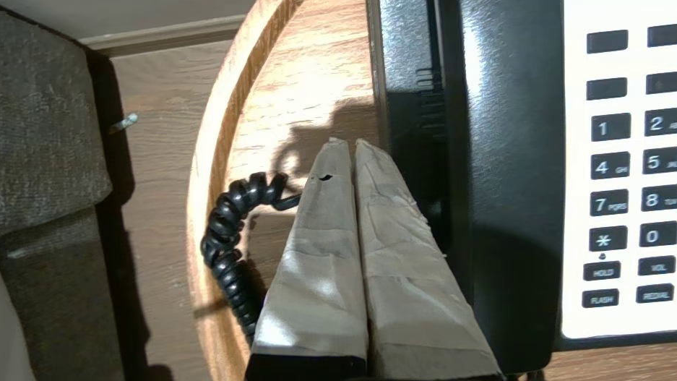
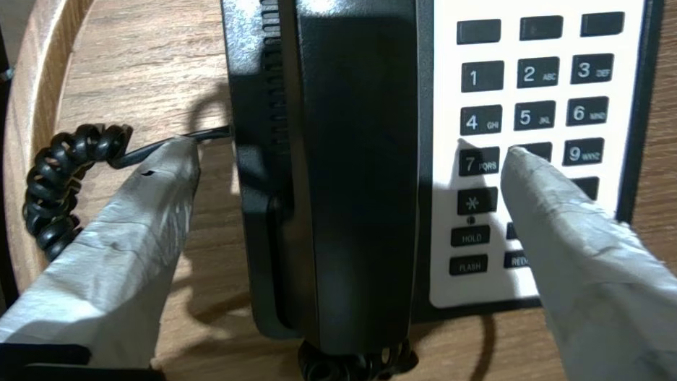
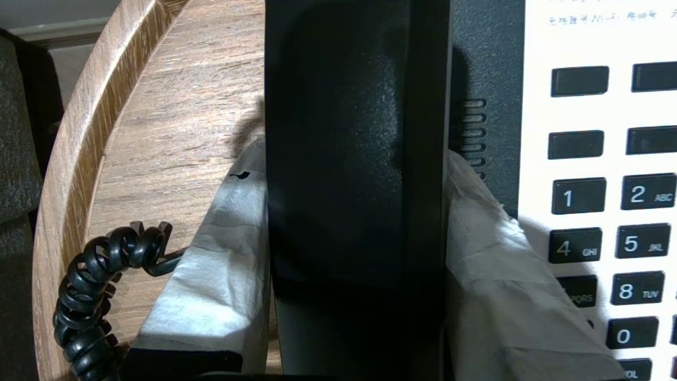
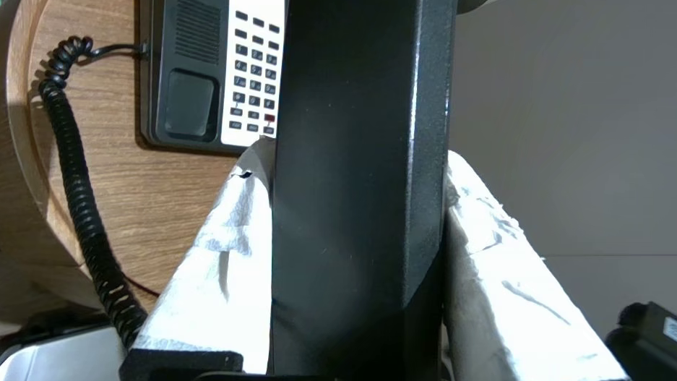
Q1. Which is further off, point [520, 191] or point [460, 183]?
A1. point [520, 191]

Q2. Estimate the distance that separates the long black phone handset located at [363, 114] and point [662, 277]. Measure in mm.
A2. 860 mm

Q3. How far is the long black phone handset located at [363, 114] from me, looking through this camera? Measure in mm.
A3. 103 mm

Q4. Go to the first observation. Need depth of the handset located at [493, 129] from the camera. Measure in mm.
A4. 151 mm

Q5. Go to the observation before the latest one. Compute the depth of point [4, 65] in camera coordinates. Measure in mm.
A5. 568 mm

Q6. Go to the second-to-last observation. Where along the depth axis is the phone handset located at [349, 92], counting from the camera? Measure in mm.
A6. 100 mm

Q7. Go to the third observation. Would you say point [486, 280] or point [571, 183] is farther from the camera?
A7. point [571, 183]

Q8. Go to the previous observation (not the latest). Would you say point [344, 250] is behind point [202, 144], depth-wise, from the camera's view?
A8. no

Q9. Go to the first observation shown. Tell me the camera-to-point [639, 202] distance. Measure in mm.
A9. 196 mm

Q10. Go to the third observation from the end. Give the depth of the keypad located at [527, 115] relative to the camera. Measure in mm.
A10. 171 mm

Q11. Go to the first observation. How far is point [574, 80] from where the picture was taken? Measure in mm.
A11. 183 mm

